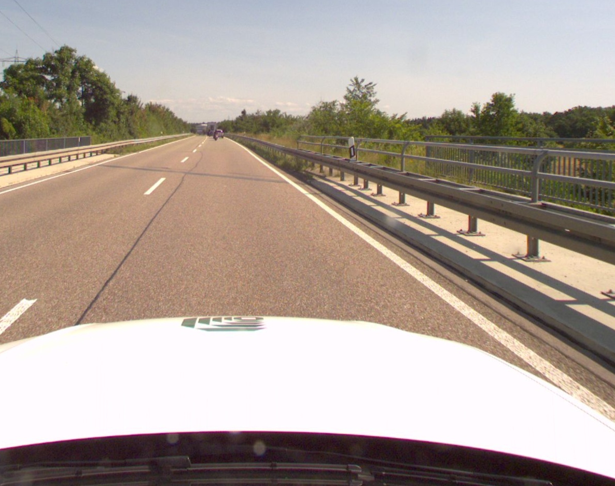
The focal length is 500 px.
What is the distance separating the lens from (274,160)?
76.1 feet

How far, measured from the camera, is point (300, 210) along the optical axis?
9.61 meters

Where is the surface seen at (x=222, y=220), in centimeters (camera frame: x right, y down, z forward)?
(-145, -34, 843)

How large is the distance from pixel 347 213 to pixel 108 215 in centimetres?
428

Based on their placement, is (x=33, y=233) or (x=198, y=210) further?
(x=198, y=210)

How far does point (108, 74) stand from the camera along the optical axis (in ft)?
132

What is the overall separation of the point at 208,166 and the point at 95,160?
697 cm

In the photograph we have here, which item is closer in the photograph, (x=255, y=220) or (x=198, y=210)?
(x=255, y=220)

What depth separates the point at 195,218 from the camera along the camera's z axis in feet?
28.0

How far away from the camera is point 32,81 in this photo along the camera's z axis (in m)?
32.5

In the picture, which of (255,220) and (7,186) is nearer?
(255,220)

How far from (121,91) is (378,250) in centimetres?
4389

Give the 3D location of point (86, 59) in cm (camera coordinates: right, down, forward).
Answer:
(-1860, -1482, 3815)

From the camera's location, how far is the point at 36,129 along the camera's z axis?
26.0 metres

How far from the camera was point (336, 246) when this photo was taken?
6.92 m

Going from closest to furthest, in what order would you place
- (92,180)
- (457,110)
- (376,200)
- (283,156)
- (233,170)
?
(376,200) < (92,180) < (233,170) < (283,156) < (457,110)

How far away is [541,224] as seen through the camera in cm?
544

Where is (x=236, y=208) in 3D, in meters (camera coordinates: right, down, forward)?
(-1.40, -0.62, 9.73)

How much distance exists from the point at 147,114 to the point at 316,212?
228 feet

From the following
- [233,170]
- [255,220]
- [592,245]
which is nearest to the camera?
[592,245]

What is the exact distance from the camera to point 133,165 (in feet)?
70.9

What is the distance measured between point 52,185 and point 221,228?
322 inches

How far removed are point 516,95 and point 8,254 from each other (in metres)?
53.2
